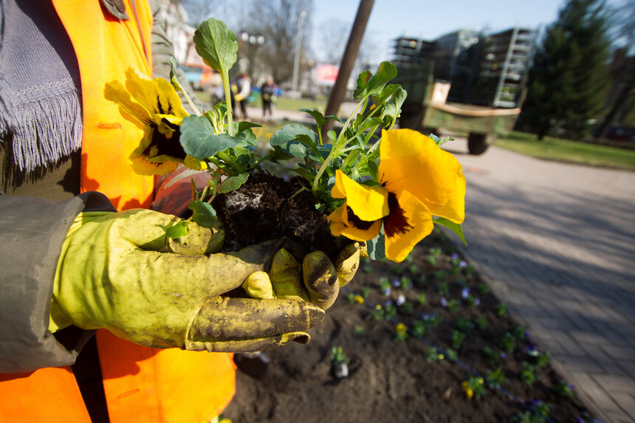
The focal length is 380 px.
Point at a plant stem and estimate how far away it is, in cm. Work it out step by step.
Location: (335, 148)
Opposite edges: (311, 190), (366, 96)
Span in the image = √((366 - 311)² + (190 - 96)²) = 109 px
Real span ≈ 7.1 cm
Depth = focal length × real span / span in the image = 380 × 7.1 / 109 = 24.8 cm
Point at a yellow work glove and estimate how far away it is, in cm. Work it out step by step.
Location: (169, 287)
Opposite edges: (58, 260), (320, 320)
Span in the image = √((320 - 58)² + (320 - 260)²) = 269 px
Real span ≈ 18.0 cm
Depth = focal length × real span / span in the image = 380 × 18.0 / 269 = 25.4 cm
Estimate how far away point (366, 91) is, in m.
0.25
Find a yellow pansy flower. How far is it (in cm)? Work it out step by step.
Location: (401, 194)
Opposite edges: (336, 235), (455, 159)
Span in the image = √((455 - 336)² + (235 - 159)²) = 141 px
Real span ≈ 7.9 cm
Depth = focal length × real span / span in the image = 380 × 7.9 / 141 = 21.3 cm
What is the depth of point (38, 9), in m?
0.29
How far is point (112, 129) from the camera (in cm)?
30.8
